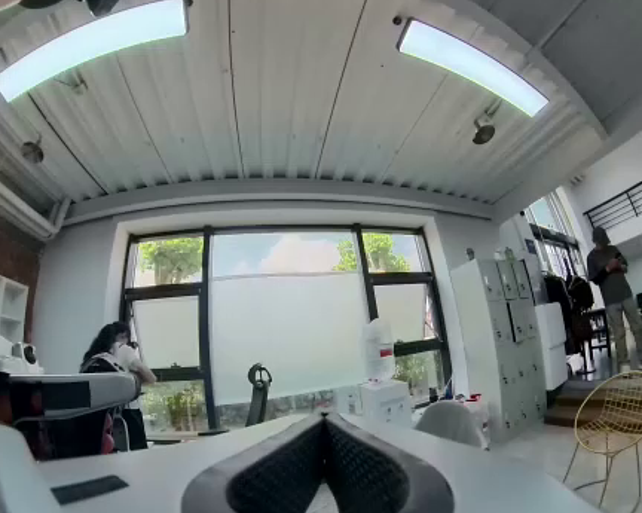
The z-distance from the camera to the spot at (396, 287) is 8 feet.
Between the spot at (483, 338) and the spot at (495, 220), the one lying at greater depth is the spot at (495, 220).
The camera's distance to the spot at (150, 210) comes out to 7 feet.
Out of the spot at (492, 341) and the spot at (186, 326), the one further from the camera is the spot at (186, 326).
